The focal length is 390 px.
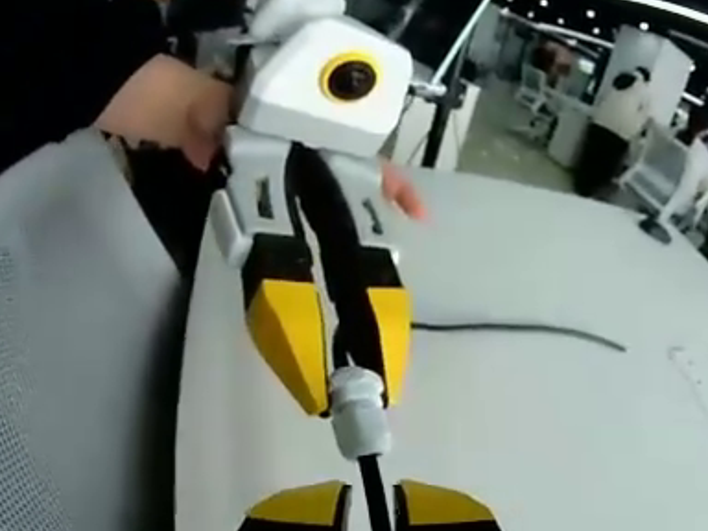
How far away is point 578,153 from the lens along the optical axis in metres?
3.27

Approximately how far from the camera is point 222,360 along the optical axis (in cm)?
28.6

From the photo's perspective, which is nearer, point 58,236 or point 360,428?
point 360,428

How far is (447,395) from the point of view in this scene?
29.9cm

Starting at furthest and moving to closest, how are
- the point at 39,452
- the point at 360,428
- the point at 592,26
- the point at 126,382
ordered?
the point at 592,26 > the point at 126,382 > the point at 39,452 > the point at 360,428

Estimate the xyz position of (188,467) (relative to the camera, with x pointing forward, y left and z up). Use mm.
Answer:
(212, 107, -128)

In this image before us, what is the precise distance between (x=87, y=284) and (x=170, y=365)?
10.6 cm

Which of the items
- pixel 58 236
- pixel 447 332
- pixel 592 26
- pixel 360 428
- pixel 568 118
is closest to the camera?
pixel 360 428

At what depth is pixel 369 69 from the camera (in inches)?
7.07

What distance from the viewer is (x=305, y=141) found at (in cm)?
19.7

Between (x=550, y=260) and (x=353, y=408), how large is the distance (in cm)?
48.6

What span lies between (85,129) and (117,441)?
24.8 centimetres

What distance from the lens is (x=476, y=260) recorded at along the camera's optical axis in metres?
0.47

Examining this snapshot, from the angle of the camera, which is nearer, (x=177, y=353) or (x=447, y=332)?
(x=177, y=353)

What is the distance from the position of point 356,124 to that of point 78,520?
0.900ft

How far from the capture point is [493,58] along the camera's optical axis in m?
4.38

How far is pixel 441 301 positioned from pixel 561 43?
537.2cm

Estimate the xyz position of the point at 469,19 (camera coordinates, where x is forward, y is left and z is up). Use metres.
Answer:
(0.529, -0.185, 0.404)

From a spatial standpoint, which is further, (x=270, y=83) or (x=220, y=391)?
(x=220, y=391)

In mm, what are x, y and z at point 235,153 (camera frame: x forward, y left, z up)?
(181, 58, 55)

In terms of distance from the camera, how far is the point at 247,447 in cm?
23.3

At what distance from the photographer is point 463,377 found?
318 mm

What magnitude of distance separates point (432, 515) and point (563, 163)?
4.12 metres
